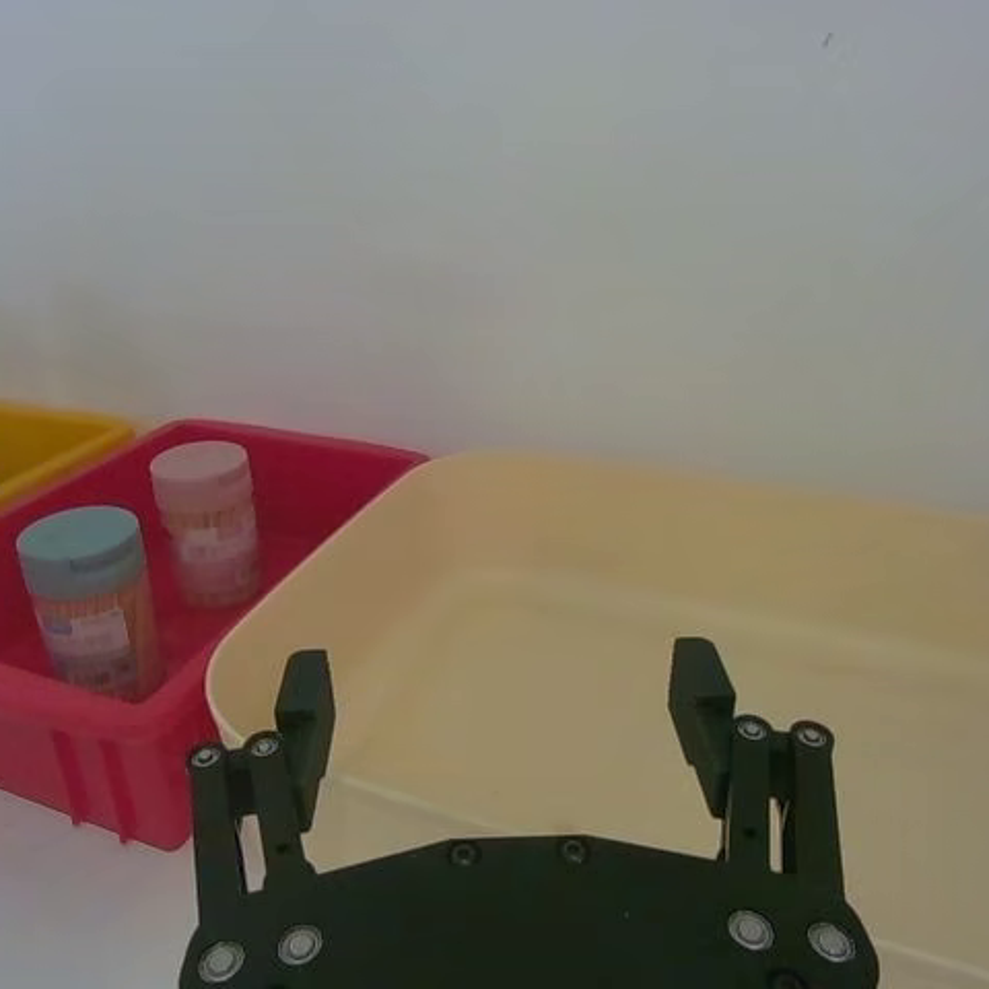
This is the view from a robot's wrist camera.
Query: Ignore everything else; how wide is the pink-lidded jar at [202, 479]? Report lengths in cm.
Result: 4.3 cm
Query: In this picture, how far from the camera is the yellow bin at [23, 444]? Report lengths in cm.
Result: 53.2 cm
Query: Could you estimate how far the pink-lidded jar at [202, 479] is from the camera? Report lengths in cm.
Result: 40.5 cm
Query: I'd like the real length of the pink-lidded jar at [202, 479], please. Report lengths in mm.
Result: 87 mm
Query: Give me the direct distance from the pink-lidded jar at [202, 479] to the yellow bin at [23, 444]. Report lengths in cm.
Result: 20.7 cm
